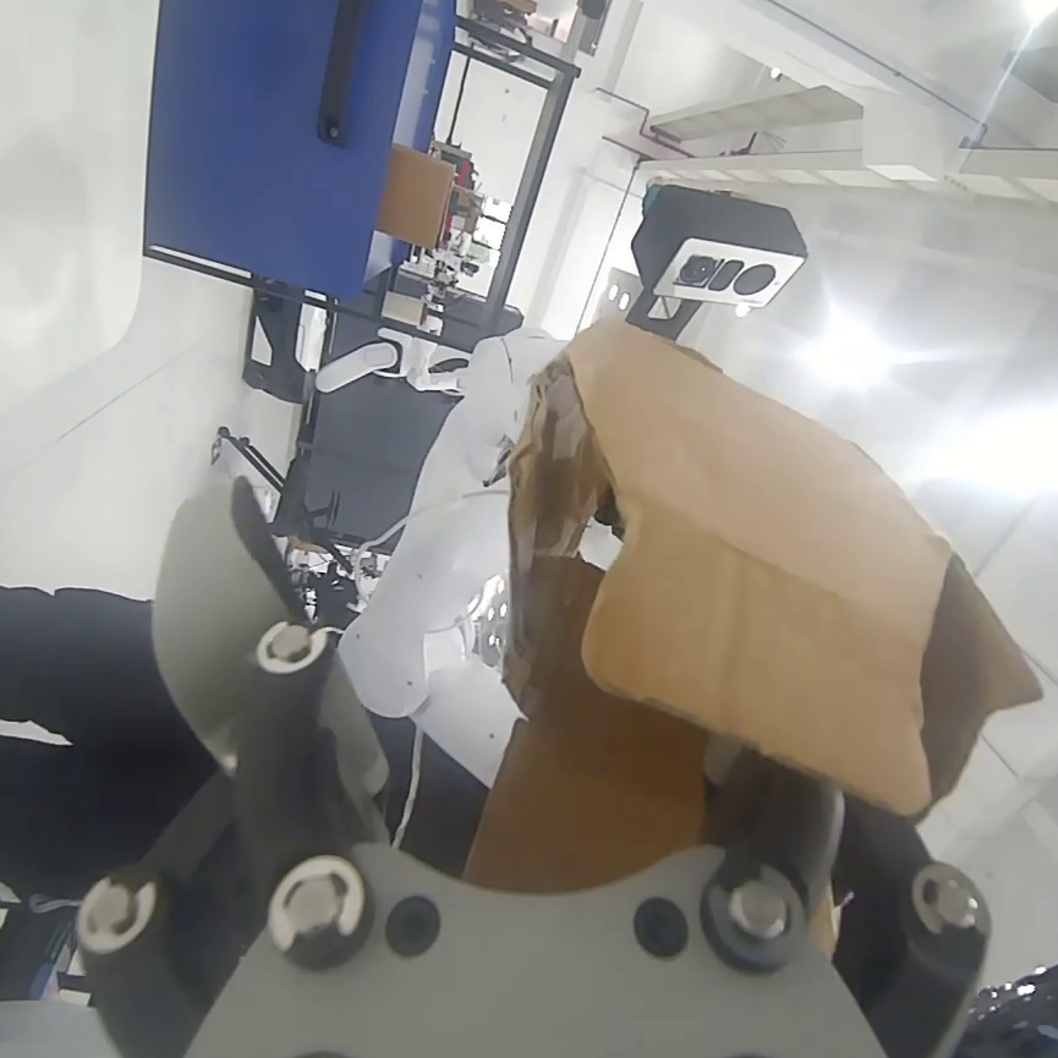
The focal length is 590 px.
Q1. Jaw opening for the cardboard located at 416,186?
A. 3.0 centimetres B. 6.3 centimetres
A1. B.

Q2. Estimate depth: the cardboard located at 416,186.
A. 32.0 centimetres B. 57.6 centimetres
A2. B.

